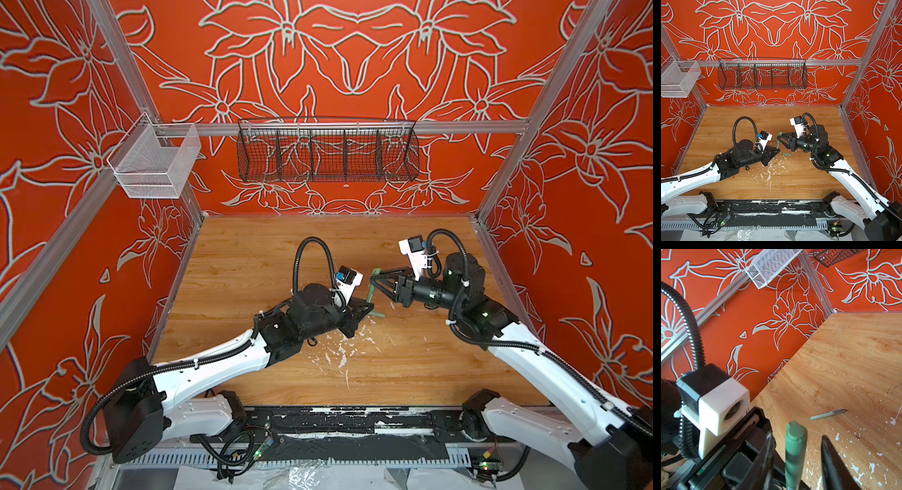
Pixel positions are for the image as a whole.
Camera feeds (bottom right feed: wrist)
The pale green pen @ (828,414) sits 349 millimeters from the gripper's fingertips.
